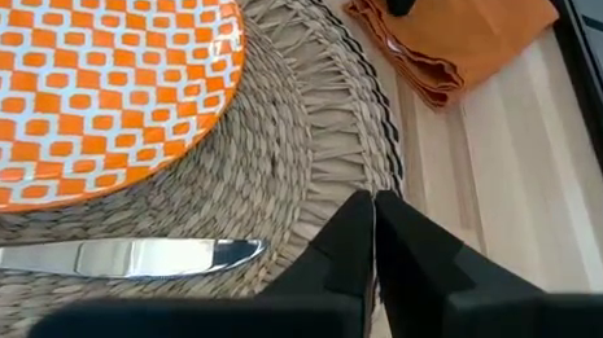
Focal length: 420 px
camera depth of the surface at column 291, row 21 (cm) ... 30.7
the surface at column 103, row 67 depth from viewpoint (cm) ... 23.7
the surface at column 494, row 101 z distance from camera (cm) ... 34.5
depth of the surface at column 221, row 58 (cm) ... 25.1
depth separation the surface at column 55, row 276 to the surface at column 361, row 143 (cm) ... 7.8
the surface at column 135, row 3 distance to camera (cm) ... 25.9
